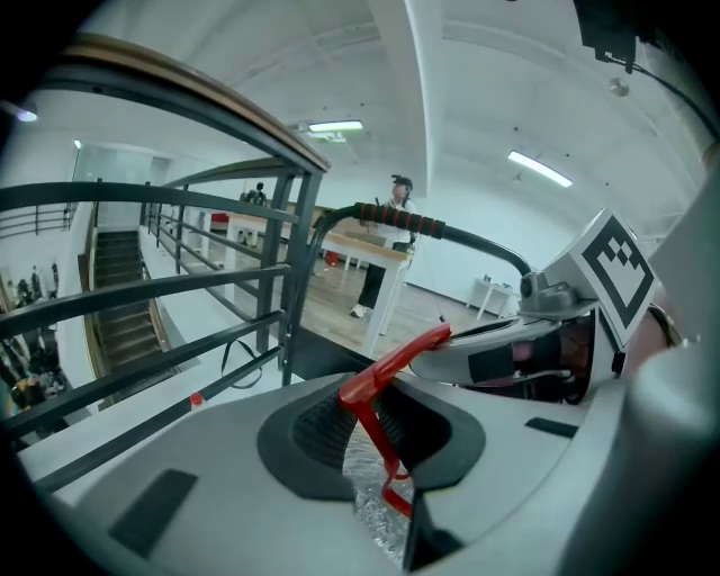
farther item, the spot at (327, 260) vs the spot at (232, 203)	spot at (327, 260)
the spot at (414, 147) camera range (feet)	6.0
the spot at (321, 137) depth (from camera) (feet)	10.0
farther target (the spot at (356, 289), the spot at (455, 177))	spot at (455, 177)
the spot at (442, 245) distance from lens (feet)	12.7
dist the spot at (232, 203) to the spot at (327, 260) (feet)	11.7
